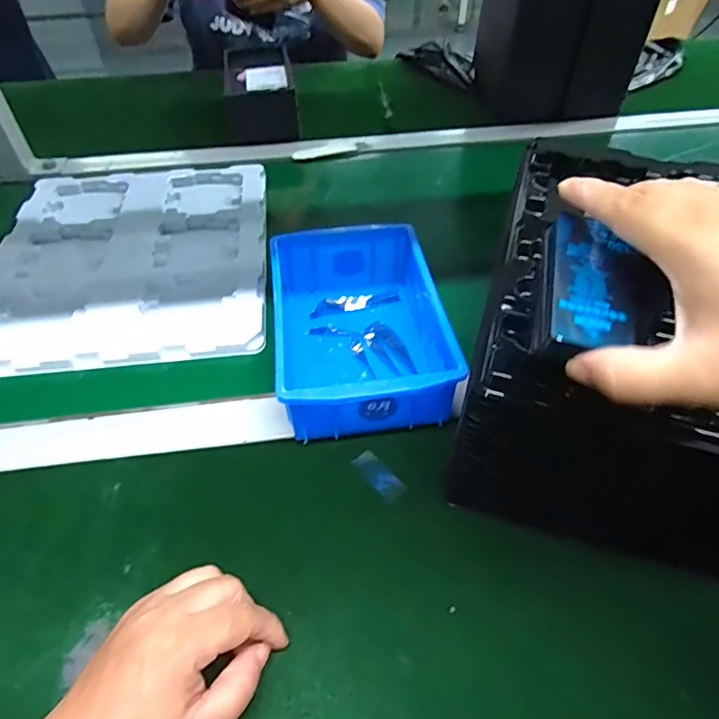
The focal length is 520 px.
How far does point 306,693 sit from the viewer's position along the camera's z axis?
0.289m

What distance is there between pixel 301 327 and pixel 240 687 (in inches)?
11.42

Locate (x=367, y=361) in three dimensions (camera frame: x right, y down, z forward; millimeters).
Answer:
(7, 1, 449)

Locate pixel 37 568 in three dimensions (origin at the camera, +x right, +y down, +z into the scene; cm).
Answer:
(-20.9, 13.6, 33.9)

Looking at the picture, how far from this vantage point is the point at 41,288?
0.527 meters

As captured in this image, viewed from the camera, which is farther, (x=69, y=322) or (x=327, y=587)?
(x=69, y=322)

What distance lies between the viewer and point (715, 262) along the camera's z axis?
7.24 inches

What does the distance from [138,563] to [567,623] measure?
0.272m

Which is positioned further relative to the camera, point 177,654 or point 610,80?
point 610,80

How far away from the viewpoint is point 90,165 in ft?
2.287

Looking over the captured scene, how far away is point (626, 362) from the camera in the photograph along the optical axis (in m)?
0.204

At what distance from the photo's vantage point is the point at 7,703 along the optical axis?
284 mm

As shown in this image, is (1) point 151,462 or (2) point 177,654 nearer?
(2) point 177,654

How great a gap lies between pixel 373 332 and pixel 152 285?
0.760 feet

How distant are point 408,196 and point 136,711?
58.7 centimetres

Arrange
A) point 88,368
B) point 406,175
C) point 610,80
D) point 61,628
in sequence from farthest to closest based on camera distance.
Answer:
point 610,80 > point 406,175 > point 88,368 > point 61,628

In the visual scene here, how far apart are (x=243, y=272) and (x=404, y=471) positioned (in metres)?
0.270

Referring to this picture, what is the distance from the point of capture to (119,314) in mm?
492

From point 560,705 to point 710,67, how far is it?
47.27 inches

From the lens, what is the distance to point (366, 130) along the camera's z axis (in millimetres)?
768

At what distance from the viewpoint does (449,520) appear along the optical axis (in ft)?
1.164

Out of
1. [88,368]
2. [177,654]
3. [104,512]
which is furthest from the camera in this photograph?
[88,368]

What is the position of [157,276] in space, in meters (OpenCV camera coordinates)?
(-0.206, -0.084, 0.533)
